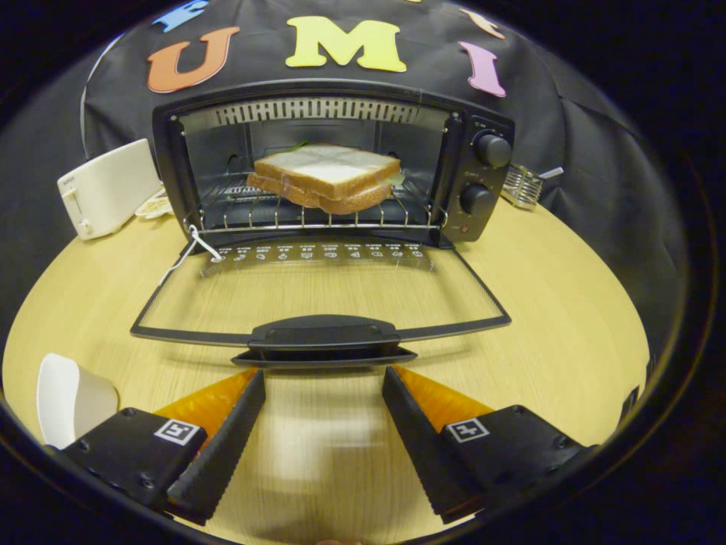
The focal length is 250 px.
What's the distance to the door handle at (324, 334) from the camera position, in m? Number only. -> 0.126
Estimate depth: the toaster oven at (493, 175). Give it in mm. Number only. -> 201
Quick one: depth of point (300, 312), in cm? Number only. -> 18.0
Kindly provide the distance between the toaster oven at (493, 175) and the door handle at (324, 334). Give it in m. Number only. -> 0.223
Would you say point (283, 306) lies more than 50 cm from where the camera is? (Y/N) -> N
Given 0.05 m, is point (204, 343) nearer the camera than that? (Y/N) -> N
